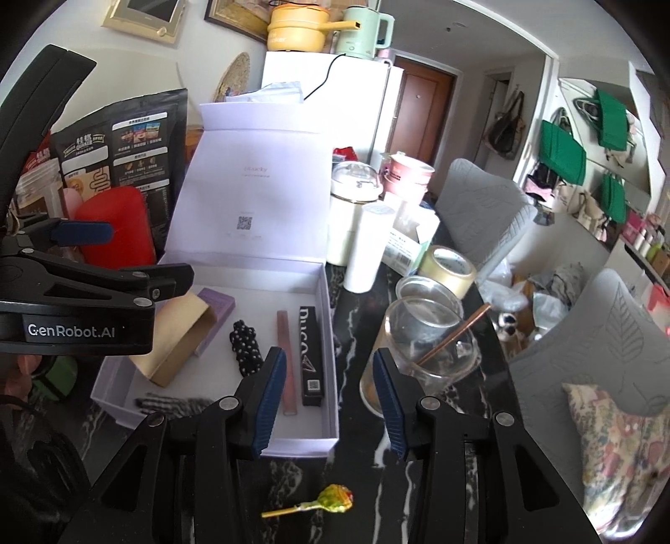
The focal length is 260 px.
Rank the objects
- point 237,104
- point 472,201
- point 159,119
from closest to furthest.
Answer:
point 159,119
point 237,104
point 472,201

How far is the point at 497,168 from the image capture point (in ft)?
5.478

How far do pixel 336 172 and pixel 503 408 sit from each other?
0.414 m

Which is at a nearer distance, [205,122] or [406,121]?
[205,122]

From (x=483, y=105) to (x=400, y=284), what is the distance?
3.109 metres

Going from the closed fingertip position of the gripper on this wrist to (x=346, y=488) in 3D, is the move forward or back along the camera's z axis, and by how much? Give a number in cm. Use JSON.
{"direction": "forward", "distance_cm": 3.7}

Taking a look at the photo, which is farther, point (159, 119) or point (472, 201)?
point (472, 201)

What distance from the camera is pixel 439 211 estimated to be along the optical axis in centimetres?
77.9

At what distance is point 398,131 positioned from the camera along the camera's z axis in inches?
122.32

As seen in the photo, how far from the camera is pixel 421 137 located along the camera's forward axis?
3112 mm

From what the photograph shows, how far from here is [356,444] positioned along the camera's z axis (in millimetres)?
218

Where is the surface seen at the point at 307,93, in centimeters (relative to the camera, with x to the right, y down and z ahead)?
(-7.7, -68.7, 73.0)

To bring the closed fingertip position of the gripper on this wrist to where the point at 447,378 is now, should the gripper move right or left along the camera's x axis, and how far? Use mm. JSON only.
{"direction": "right", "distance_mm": 86}

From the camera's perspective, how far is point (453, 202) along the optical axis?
71.6cm

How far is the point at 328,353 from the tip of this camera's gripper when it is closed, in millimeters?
118

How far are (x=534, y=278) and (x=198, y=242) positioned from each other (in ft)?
6.775

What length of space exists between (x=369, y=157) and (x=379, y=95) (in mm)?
253

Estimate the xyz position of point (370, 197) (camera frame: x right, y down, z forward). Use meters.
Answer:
(0.060, -0.128, 0.356)

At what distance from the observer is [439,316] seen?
227 millimetres

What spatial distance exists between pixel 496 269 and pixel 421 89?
2.787 meters

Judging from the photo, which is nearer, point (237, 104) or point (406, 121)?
point (237, 104)

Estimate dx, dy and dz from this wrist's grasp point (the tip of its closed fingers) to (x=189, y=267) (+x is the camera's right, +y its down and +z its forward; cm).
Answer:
(-8.0, -4.7, 0.2)

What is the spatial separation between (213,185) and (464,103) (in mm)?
3487

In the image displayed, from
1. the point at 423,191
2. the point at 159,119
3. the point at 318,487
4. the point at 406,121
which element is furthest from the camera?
the point at 406,121

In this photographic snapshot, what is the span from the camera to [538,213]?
4.596 ft

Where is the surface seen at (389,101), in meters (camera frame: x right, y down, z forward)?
(0.220, -0.673, 0.748)

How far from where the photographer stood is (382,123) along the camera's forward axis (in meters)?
0.804
